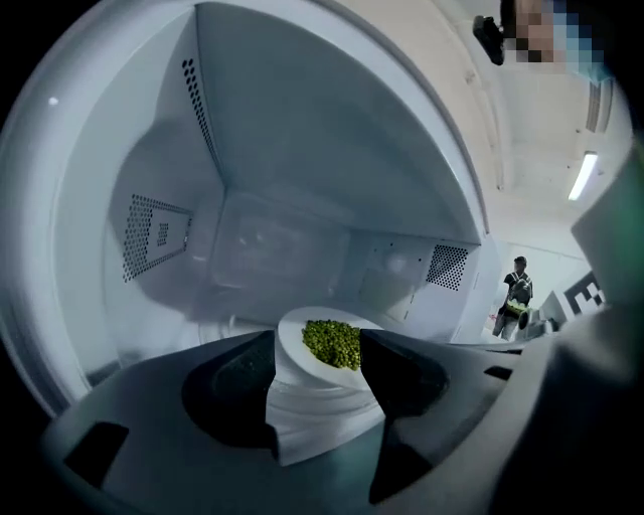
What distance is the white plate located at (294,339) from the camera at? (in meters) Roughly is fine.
0.14 m, roughly.
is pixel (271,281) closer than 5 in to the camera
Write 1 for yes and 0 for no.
0
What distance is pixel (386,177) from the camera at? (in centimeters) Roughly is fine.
I'd estimate 10 cm.
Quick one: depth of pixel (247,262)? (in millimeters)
It's 278 mm away.
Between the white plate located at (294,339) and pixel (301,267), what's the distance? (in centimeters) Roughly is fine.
Looks like 20 cm.
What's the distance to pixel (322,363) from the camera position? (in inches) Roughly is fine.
About 5 in from the camera.
